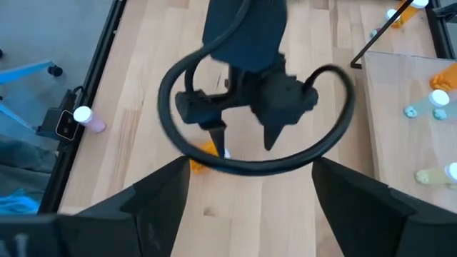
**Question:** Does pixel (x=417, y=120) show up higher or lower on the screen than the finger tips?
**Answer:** Higher.

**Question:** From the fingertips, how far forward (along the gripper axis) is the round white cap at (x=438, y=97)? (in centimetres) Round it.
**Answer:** 25cm.

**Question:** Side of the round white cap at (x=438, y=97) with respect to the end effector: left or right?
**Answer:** Right.

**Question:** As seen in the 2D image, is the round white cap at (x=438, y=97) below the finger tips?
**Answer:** No.

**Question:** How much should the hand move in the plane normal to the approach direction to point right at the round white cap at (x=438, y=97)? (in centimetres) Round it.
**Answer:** 32cm right and 3cm down.

